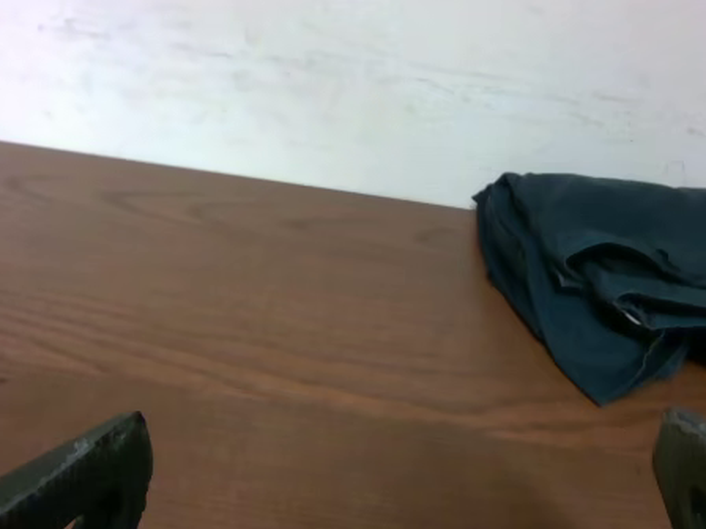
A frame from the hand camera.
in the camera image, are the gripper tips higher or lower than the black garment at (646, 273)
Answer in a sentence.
In the camera image, the gripper tips appear lower than the black garment at (646, 273).
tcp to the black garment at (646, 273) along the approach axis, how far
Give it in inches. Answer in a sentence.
Along the tool axis, the black garment sits beyond the tool tip by 10.5 inches.
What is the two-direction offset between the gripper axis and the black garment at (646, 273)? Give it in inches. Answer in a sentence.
The sideways and vertical offset from the gripper's axis to the black garment at (646, 273) is 7.1 inches right and 3.5 inches down.
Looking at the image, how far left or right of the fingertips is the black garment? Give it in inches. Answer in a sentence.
The TCP must translate sideways to align with the black garment, by 7.1 inches right.
